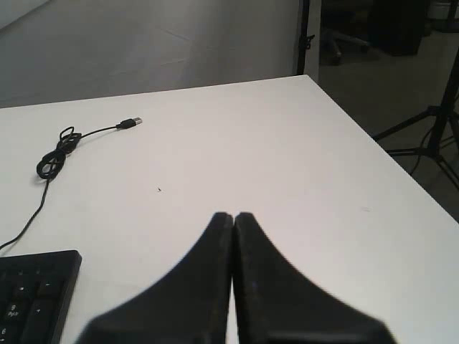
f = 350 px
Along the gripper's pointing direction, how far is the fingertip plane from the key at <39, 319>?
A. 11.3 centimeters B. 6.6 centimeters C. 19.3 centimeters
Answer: A
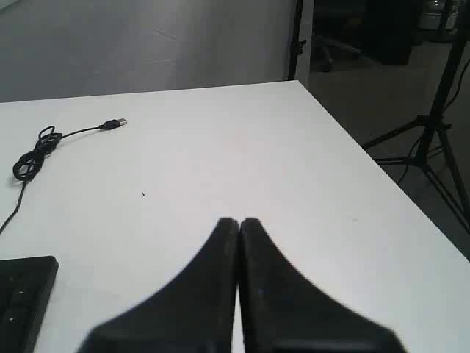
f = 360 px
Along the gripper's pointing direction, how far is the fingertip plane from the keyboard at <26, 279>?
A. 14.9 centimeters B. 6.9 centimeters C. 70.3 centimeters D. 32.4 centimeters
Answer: A
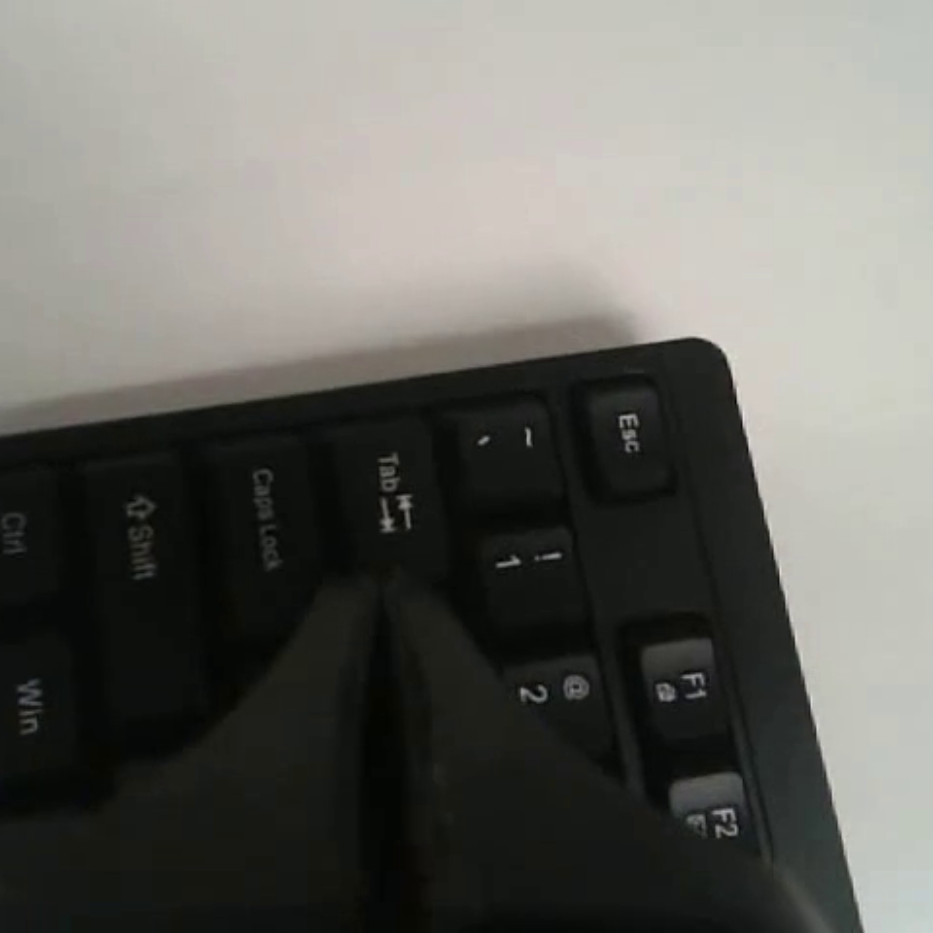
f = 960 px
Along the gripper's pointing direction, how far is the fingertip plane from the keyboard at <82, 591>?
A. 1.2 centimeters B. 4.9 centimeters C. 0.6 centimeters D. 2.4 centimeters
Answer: D
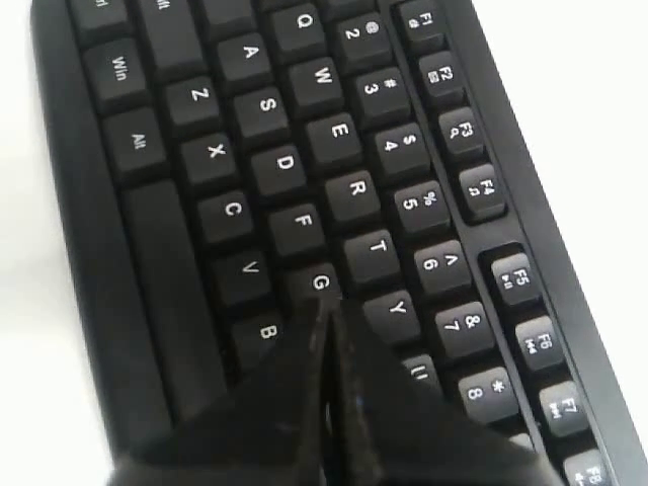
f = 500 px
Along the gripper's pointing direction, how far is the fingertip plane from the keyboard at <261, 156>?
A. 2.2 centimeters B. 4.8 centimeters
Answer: B
